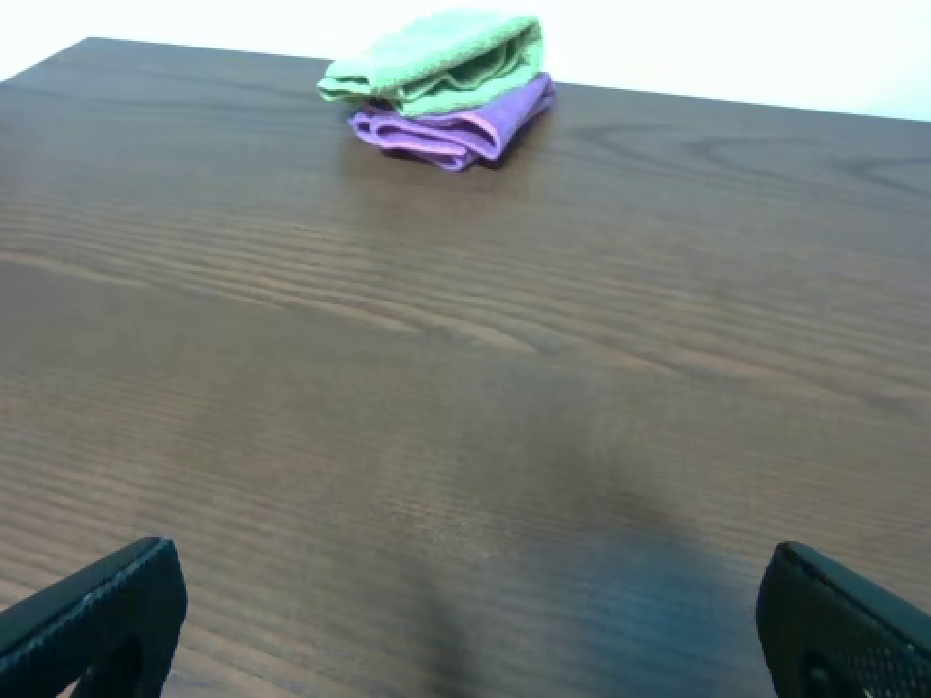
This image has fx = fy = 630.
[request] Would a 20 cm forward shift leave the gripper's fingertips short of the green cloth at column 464, row 57? Write 1 for yes and 0 for no.
[reply] 1
[request] To widen the gripper's gap from the purple cloth at column 450, row 138, is a move to the left or to the right needed?
[reply] right
